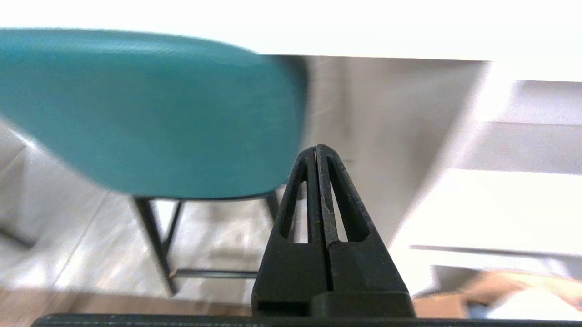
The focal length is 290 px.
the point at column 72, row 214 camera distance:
44.1 inches.
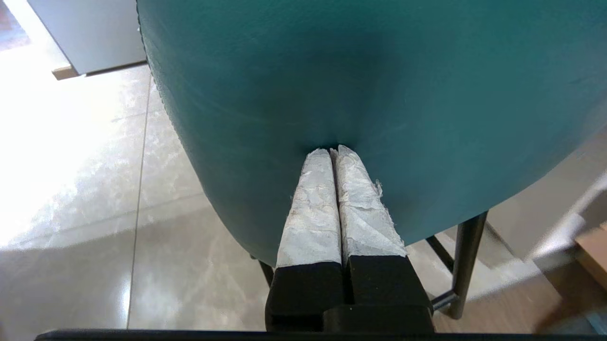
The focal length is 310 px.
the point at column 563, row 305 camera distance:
30.5 inches.
